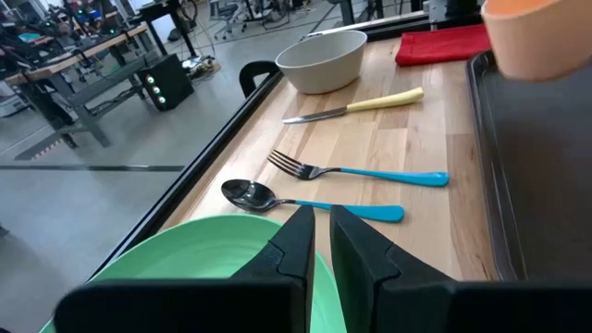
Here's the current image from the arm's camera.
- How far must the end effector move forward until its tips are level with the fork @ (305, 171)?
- 24.1 centimeters
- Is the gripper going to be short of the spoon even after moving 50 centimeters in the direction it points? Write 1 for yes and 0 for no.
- 0
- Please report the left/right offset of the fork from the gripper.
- Left by 0.2 centimeters
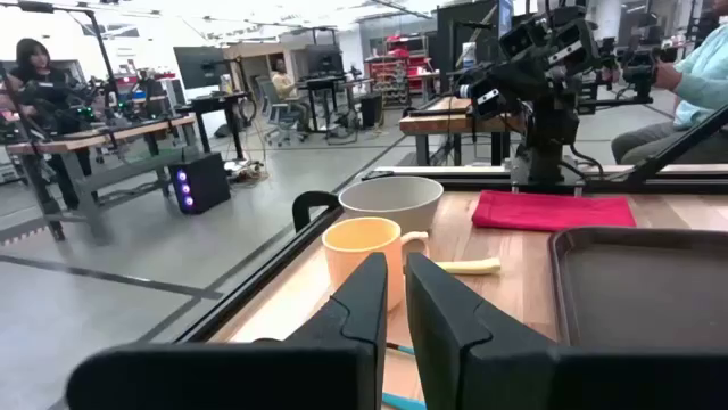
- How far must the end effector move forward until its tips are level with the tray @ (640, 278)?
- 26.2 centimeters
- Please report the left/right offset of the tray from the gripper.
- Right by 29.6 centimeters
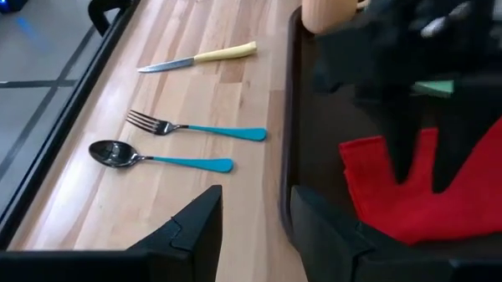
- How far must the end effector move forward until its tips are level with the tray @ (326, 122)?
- 24.8 centimeters
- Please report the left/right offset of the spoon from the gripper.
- Left by 17.7 centimeters
